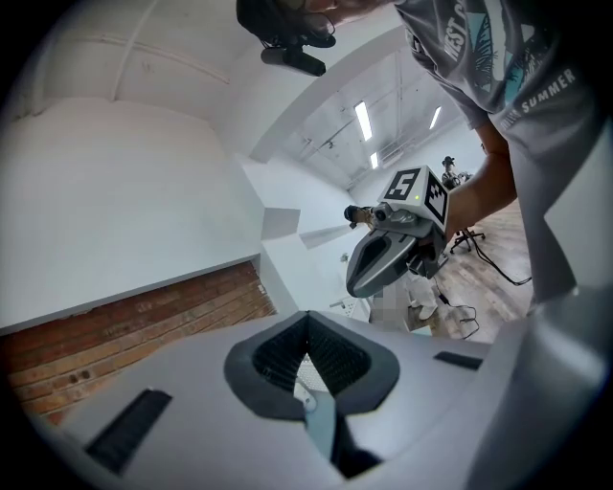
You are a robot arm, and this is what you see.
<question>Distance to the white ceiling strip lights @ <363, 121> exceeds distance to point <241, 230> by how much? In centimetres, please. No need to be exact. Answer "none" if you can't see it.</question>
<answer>117 centimetres</answer>
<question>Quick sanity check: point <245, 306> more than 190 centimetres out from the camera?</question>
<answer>no</answer>
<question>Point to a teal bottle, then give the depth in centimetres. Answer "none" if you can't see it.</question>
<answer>none</answer>
